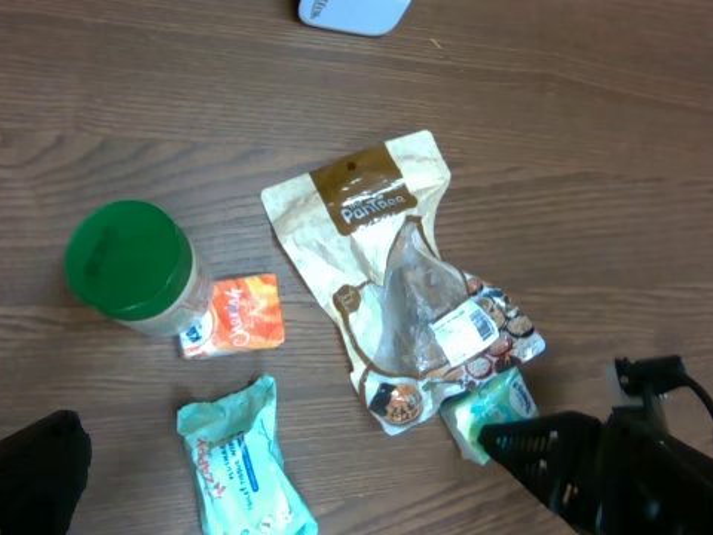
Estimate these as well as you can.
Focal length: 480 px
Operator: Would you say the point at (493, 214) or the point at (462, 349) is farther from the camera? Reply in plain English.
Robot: Measured from the camera, the farther of the point at (493, 214) and the point at (462, 349) is the point at (493, 214).
